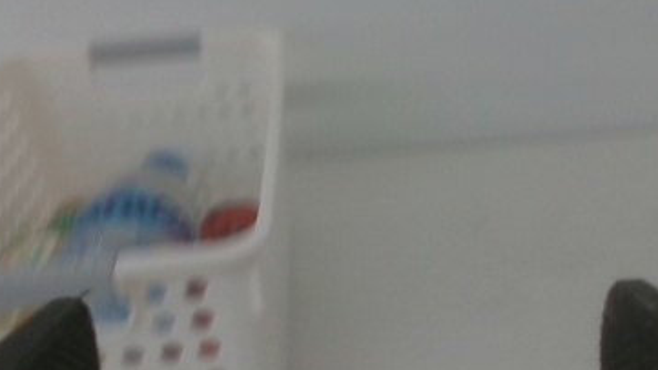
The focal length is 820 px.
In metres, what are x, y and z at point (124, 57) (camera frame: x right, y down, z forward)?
(-0.133, -0.083, 0.535)

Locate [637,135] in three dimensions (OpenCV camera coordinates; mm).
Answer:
(242, -39, 649)

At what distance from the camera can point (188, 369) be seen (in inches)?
13.23

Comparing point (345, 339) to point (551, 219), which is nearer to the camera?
point (345, 339)

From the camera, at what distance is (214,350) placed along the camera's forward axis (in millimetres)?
336

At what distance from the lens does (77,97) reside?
1.794ft

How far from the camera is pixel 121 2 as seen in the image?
2.000ft

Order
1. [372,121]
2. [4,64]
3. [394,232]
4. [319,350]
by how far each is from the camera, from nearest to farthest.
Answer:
1. [319,350]
2. [4,64]
3. [394,232]
4. [372,121]

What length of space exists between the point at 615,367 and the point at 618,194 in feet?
1.611

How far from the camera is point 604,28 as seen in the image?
621 mm

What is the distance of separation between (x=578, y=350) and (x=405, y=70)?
0.897 feet

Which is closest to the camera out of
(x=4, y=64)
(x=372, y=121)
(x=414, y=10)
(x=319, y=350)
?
(x=319, y=350)

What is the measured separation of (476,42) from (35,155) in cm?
33.1

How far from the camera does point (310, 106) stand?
66.0 centimetres

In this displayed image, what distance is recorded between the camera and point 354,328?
0.485 m

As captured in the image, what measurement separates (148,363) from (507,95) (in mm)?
411

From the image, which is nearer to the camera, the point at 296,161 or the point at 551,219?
the point at 551,219

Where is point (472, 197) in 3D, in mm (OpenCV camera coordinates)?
(104, 9, 597)

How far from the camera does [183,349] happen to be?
328 mm

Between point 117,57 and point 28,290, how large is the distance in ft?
0.864

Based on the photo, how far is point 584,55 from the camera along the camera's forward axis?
63.3cm

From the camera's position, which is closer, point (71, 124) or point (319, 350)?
point (319, 350)

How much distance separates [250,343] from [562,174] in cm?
35.3
